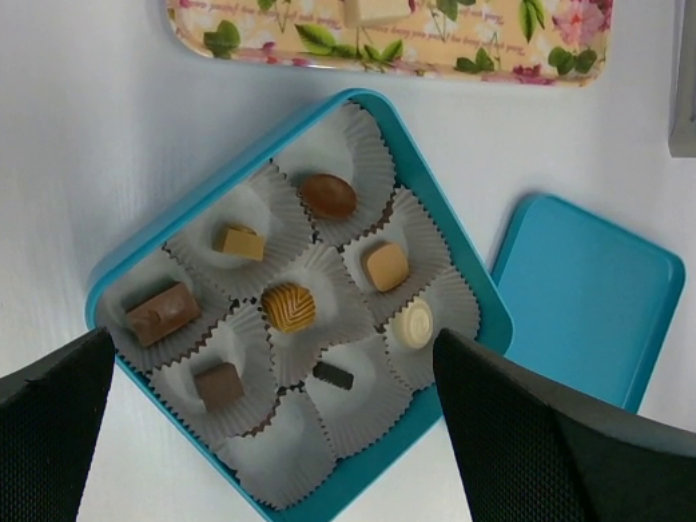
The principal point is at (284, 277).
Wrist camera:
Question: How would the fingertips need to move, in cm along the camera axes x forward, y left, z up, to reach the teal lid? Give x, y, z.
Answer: 25.3, -23.5, 0.5

